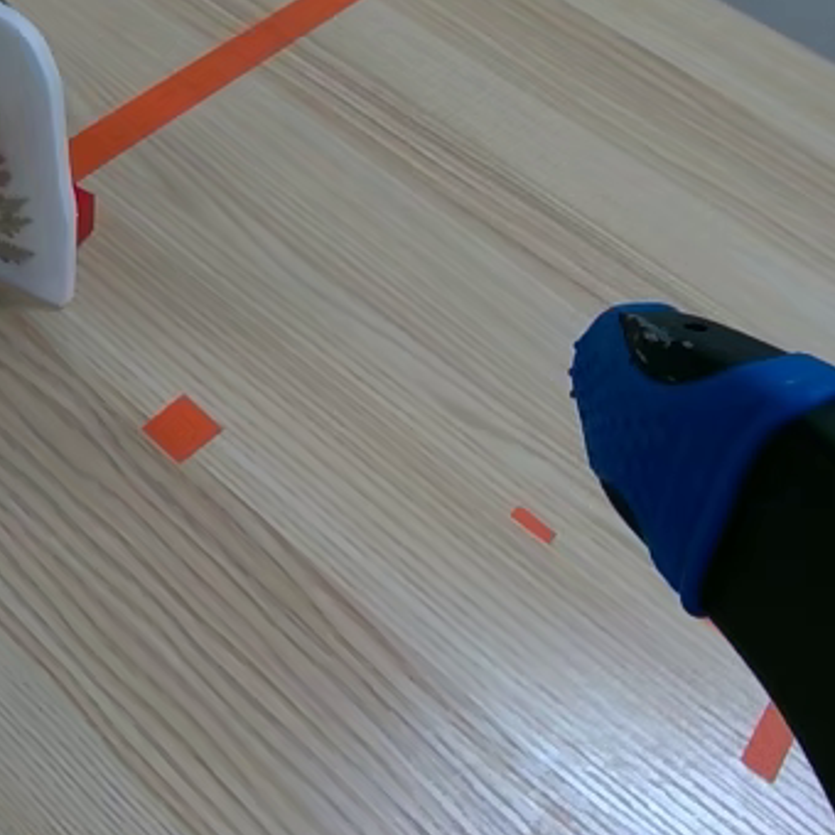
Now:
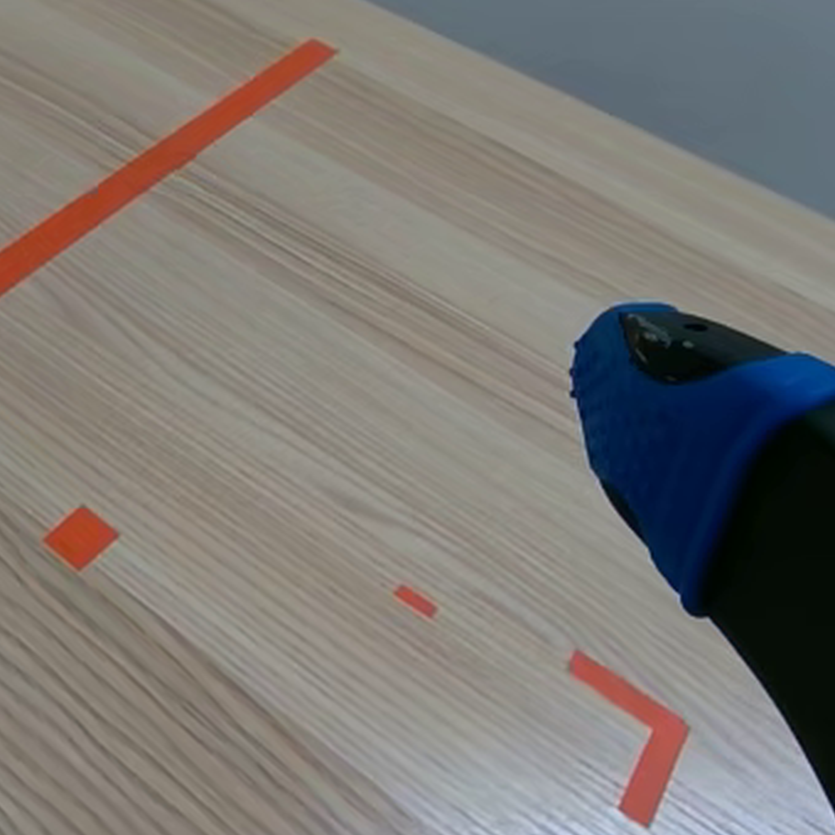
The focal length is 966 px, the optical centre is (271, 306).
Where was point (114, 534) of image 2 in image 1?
[216, 428]
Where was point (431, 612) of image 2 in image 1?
[549, 538]
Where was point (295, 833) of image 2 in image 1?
[401, 755]
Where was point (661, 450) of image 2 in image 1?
on the gripper
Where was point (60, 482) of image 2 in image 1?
[161, 369]
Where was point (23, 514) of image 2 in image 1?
[122, 400]
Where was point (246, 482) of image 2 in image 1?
[357, 385]
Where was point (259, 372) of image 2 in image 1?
[372, 269]
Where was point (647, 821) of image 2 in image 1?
[770, 776]
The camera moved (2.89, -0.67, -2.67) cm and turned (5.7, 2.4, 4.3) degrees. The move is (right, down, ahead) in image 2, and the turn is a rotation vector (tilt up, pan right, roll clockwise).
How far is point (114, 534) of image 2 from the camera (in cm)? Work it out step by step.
Same point in image 1: (216, 428)
Lens distortion: small
Without the rotation = (216, 428) rotated by (-5.7, -2.4, -4.3) degrees = (187, 533)
Parallax in x = 187 − 114 = 73 px
Pixels from centre = 187 − 271 = -84 px
Depth = (focal length × move right − pixels from centre × move ahead) / parallax = (966 × 2.89 − (-84) × (-2.67)) / 73 = (2791.74 − 224.28) / 73 = 2567.46 / 73 = 35.2 cm
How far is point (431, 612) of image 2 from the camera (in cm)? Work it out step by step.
Same point in image 1: (549, 538)
Lens distortion: small
Without the rotation = (549, 538) rotated by (-5.7, -2.4, -4.3) degrees = (533, 618)
Parallax in x = 533 − 431 = 102 px
Pixels from centre = 533 − 271 = 262 px
Depth = (focal length × move right − pixels from centre × move ahead) / parallax = (966 × 2.89 − 262 × (-2.67)) / 102 = (2791.74 − (-699.54)) / 102 = 3491.28 / 102 = 34.2 cm
